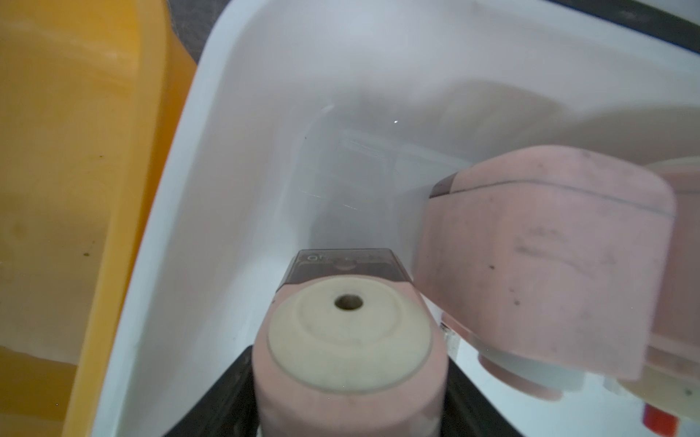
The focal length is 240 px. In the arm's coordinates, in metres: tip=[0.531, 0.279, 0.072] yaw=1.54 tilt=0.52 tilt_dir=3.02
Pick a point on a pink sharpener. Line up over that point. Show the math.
Pink sharpener: pixel (348, 341)
Where the gripper would land: (339, 313)
Error right in the image ~ -0.001 m
Error up in the image ~ 0.019 m (measured in the arm's xy plane; from this camera angle, the point appears below the landing spot)
Image right, in the arm's axes = (cos(yaw), sin(yaw)) = (cos(1.54), sin(1.54)) = (0.031, 1.000)
Image up, in the arm's axes = (-sin(yaw), cos(yaw)) = (-1.000, 0.031)
Move = error right * image right + error up * image up = -0.001 * (0.031, 1.000) + 0.019 * (-1.000, 0.031) = (-0.019, 0.000) m
Goal = tip + move = (0.531, 0.279) + (-0.019, 0.000) = (0.512, 0.279) m
Distance to move = sqrt((-0.019)**2 + 0.000**2) = 0.019 m
Lined up already (within 0.02 m)? 0.019 < 0.02, so yes
